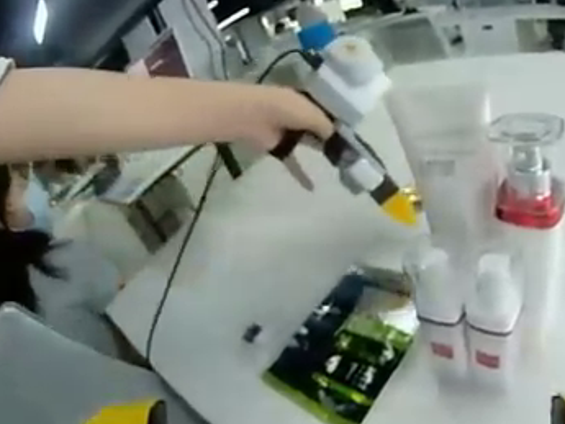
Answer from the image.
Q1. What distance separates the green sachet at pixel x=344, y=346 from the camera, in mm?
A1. 279 millimetres.

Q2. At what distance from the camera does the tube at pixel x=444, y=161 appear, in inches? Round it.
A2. Its depth is about 7 inches.

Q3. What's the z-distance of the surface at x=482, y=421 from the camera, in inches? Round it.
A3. Estimated at 7 inches.

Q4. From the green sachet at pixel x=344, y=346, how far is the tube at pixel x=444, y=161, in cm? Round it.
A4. That's roughly 18 centimetres.

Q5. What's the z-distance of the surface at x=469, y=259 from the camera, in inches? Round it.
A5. 6 inches from the camera.

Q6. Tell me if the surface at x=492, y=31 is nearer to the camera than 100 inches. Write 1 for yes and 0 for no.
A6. 1

